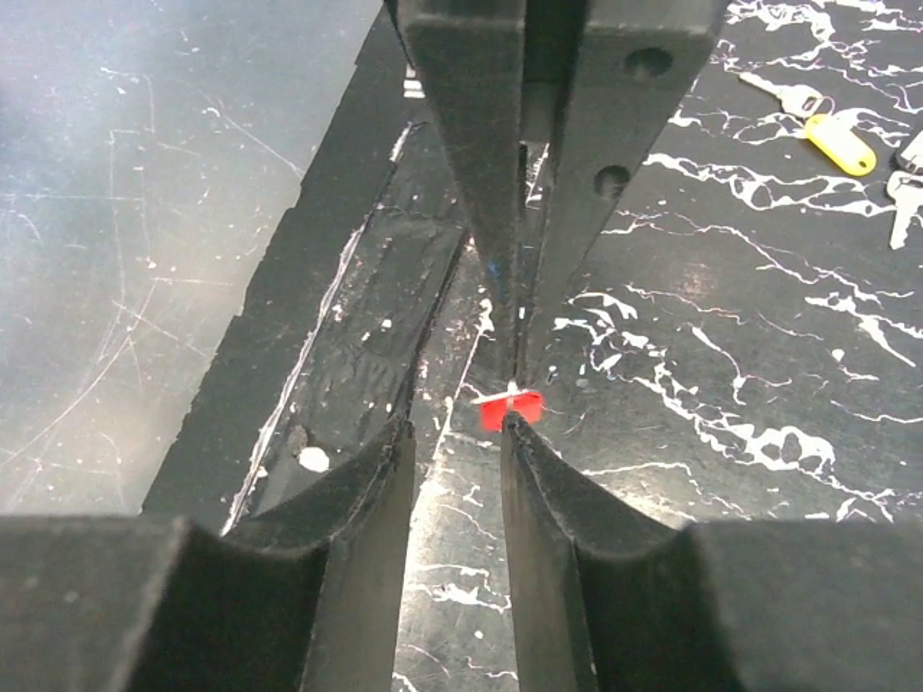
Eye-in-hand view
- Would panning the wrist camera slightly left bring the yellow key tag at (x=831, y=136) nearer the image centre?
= no
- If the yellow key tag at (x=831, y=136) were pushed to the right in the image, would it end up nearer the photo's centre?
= no
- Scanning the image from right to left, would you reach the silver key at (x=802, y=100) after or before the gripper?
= before
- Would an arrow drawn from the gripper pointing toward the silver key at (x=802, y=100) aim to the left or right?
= right
